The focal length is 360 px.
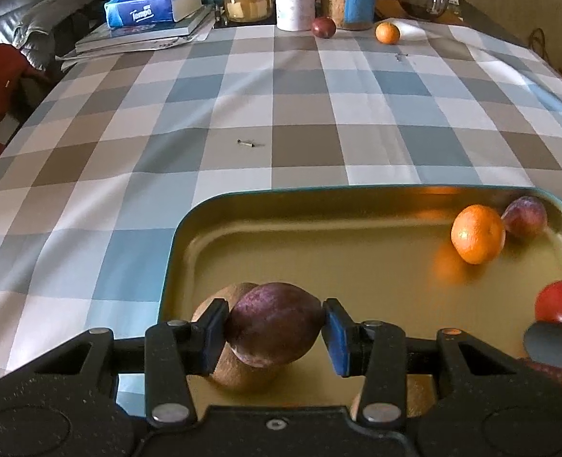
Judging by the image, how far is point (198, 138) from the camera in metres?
0.34

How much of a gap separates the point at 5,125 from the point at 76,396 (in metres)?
0.60

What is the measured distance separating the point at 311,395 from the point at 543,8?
2.17 m

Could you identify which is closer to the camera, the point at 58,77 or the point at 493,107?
the point at 493,107

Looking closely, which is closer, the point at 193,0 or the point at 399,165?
the point at 399,165

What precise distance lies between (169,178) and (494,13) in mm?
1908

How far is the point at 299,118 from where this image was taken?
0.35 metres

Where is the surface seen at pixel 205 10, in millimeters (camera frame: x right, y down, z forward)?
(-145, -419, 590)

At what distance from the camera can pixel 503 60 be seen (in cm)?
47.2

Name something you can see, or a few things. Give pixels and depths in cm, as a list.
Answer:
- plum [274, 323]: 12.6 cm

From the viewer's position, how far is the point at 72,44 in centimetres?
68.7

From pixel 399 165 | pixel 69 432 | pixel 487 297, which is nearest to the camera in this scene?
pixel 69 432

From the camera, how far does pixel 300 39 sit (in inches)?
19.48

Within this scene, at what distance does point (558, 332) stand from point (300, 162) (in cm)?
24.4

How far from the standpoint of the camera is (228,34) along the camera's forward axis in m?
0.52

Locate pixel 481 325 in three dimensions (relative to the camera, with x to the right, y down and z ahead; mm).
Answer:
(131, 64, 203)

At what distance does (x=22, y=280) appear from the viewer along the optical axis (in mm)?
235

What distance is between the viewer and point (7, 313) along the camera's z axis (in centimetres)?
21.5
